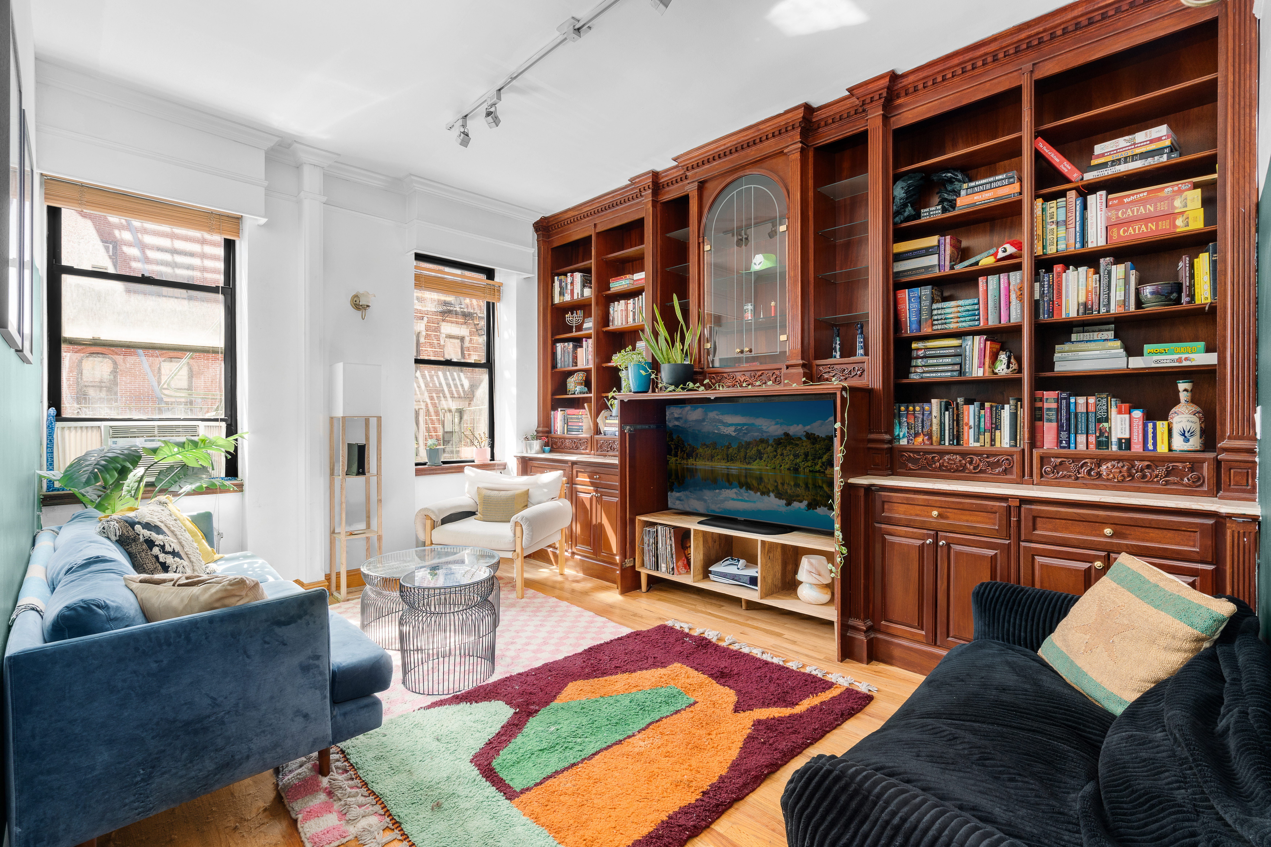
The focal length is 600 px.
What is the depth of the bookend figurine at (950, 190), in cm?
303.9
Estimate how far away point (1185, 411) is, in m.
2.40
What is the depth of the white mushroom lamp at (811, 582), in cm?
332.2
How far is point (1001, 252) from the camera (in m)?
2.82
